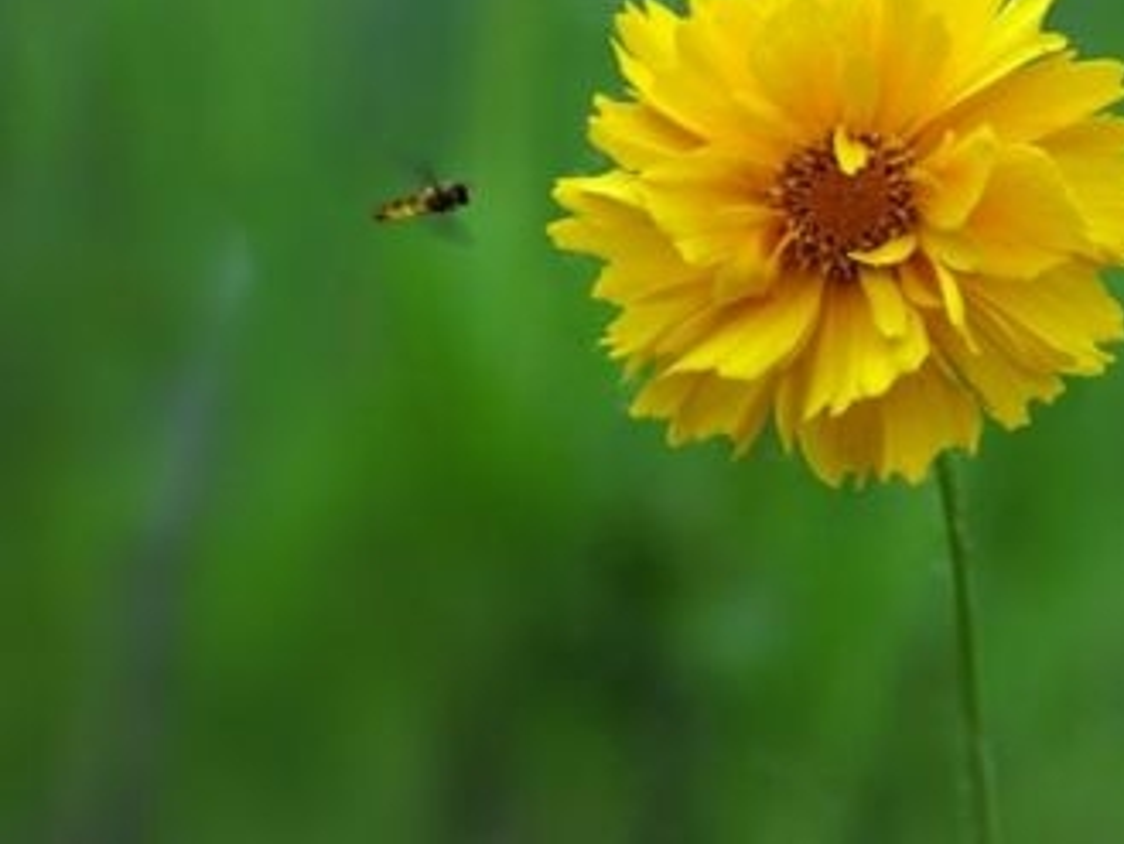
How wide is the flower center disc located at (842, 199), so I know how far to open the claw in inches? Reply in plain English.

To grasp the flower center disc located at (842, 199), the gripper must open about 0.5in.

